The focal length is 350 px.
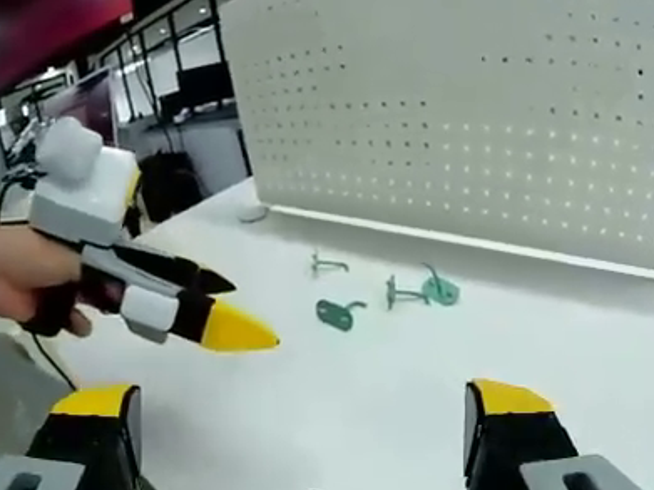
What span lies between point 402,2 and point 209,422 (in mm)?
462

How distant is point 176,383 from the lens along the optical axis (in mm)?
294

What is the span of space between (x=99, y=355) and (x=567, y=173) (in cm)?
56.2

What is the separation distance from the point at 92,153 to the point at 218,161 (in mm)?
2313

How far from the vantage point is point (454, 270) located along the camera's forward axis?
1.293 ft

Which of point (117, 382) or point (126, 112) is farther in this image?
point (126, 112)

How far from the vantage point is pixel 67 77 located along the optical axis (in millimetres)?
3994

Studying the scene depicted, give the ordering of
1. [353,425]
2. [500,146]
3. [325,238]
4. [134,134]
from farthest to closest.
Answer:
[134,134]
[325,238]
[500,146]
[353,425]

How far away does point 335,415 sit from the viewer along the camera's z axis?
253 millimetres

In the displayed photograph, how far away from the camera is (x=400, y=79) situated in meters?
0.380

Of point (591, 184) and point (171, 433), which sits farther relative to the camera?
point (591, 184)

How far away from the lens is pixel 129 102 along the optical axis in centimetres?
539.7

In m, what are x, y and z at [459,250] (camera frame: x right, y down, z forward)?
(0.169, 0.008, 0.430)

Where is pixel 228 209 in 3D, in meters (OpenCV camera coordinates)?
(-0.190, -0.067, 0.661)

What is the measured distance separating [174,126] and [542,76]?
264.3cm

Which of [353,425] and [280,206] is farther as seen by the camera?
[280,206]

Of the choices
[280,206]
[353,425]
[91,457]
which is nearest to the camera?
[91,457]

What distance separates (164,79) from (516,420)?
6.150 m

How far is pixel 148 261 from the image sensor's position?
266mm

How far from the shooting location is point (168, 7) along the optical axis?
4060 millimetres

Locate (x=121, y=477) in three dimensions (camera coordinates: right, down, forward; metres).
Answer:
(-0.049, 0.060, 0.063)

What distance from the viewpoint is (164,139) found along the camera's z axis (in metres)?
2.563

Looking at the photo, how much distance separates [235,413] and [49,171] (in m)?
0.229
